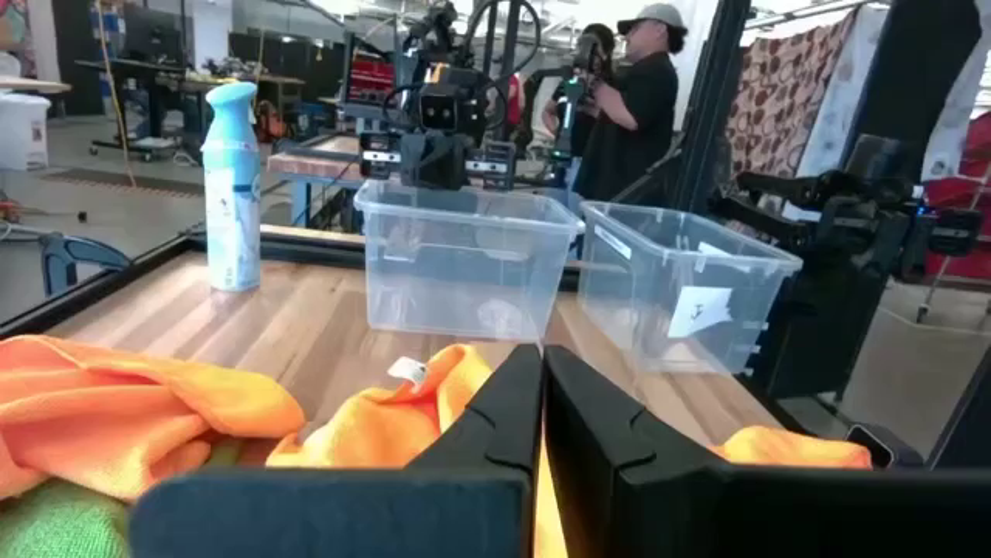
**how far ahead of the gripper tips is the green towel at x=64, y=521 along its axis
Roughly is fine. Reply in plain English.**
The forward distance from the fingertips along the approach axis to the green towel at x=64, y=521 is 10 cm.

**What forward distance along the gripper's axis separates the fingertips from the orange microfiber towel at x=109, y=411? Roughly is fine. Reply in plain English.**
The approach depth from the fingertips to the orange microfiber towel at x=109, y=411 is about 15 cm.

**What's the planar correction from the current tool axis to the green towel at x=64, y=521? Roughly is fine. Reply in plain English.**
Aligning the claw with the green towel at x=64, y=521 in the tool frame takes 23 cm to the left and 14 cm down.

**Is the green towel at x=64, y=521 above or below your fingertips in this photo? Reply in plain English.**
The green towel at x=64, y=521 appears below the fingertips in the photo.

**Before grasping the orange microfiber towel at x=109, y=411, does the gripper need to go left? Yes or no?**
Yes.

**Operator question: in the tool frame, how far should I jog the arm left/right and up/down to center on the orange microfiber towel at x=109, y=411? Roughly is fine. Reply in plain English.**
The sideways and vertical offset from the gripper's axis to the orange microfiber towel at x=109, y=411 is 24 cm to the left and 12 cm down.

